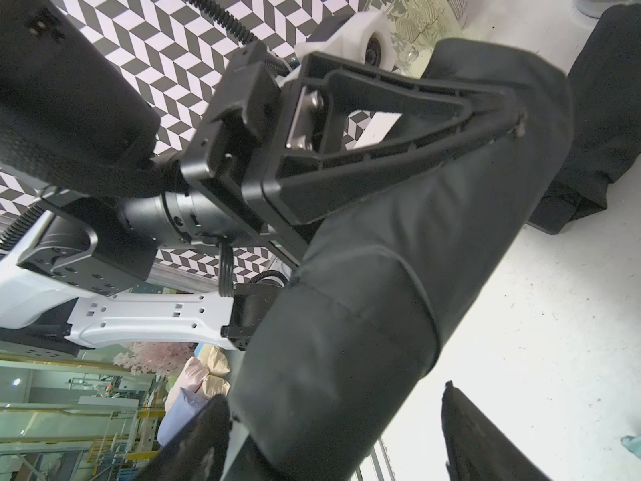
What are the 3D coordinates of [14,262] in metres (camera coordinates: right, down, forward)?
(-0.225, 0.015, 0.190)

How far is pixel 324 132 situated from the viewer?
0.366ft

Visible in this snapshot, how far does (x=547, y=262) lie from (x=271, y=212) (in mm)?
239

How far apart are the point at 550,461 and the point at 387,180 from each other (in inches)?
9.00

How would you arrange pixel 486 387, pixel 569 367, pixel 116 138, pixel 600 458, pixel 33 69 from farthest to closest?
pixel 486 387 → pixel 569 367 → pixel 600 458 → pixel 116 138 → pixel 33 69

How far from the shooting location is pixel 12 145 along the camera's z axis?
0.10 m

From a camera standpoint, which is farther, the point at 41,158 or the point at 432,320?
the point at 41,158

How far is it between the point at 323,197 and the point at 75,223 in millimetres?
157

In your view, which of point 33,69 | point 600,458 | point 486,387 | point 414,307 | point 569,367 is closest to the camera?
point 414,307

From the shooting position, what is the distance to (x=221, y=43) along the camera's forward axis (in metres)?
0.41

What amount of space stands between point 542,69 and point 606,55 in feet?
0.70

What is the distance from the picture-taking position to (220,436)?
0.252ft

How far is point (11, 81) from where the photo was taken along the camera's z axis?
0.10 m

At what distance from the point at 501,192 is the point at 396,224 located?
34 mm

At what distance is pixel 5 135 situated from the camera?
0.315 ft

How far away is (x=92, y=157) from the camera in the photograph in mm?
118

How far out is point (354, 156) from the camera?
0.09 metres

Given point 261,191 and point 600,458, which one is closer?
point 261,191

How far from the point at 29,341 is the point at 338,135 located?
39.6 centimetres

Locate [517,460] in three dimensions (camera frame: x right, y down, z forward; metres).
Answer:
(0.045, 0.047, 0.061)

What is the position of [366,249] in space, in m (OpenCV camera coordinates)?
(0.014, 0.003, 0.080)

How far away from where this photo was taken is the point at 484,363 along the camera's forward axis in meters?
0.23

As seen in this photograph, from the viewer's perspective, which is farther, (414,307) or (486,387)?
(486,387)
